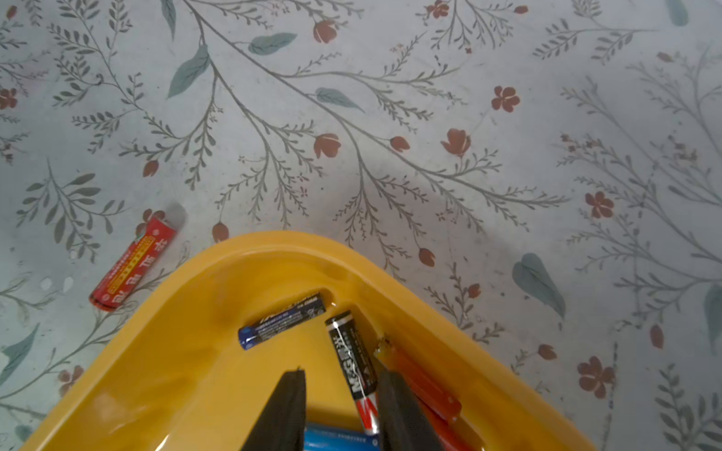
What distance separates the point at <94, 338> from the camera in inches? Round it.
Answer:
6 inches
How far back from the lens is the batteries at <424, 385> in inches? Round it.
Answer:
6 inches
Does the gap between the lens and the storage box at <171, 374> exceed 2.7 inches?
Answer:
yes
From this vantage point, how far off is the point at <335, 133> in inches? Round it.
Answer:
7 inches
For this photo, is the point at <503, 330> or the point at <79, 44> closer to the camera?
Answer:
the point at <503, 330>
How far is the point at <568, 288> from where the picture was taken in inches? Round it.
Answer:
7 inches
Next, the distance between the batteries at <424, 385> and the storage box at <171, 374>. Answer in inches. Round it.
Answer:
4 inches
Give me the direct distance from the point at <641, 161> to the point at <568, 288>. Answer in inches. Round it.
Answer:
3 inches
